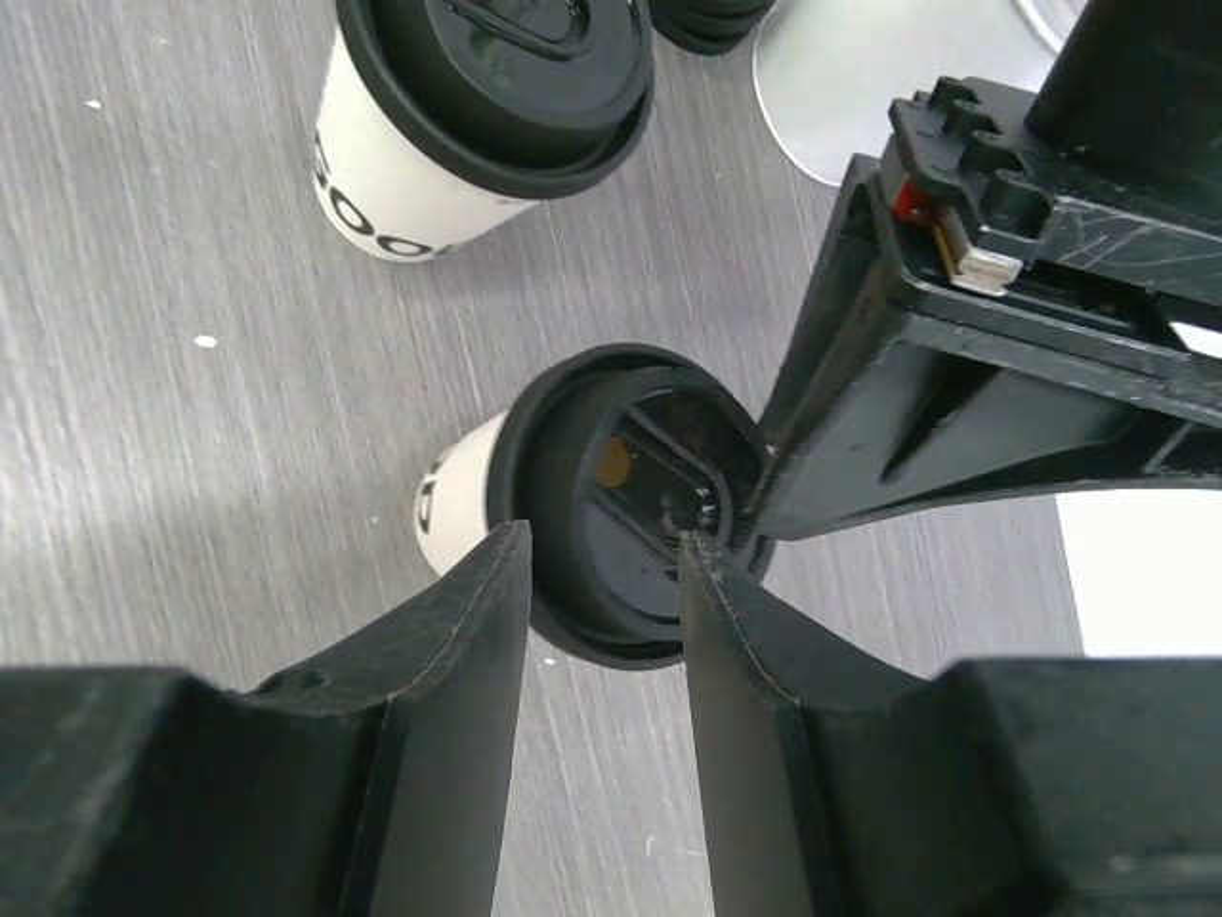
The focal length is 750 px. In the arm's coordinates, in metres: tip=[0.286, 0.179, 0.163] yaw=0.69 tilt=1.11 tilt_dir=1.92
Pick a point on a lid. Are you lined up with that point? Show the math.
Lid: pixel (531, 81)
Going straight down, the gripper lands at: (376, 551)
Gap right in the picture: about -0.005 m (as if seen from straight overhead; perspective puts the point's pixel right of the landing spot)
Gap up in the picture: about 0.114 m
Picture right, in the arm's axes = (cos(yaw), sin(yaw)) = (cos(0.69), sin(0.69)) = (0.771, 0.637)
Picture up, in the arm's axes = (-sin(yaw), cos(yaw)) = (-0.637, 0.771)
Move = gap right * picture right + gap up * picture up = -0.005 * (0.771, 0.637) + 0.114 * (-0.637, 0.771) = (-0.076, 0.085) m
Target = tip + move = (0.286, 0.179) + (-0.076, 0.085) = (0.210, 0.264) m
Length of the move = sqrt((-0.076)^2 + 0.085^2) = 0.114 m
Lined up (within 0.02 m)? 0.114 >= 0.02, so no
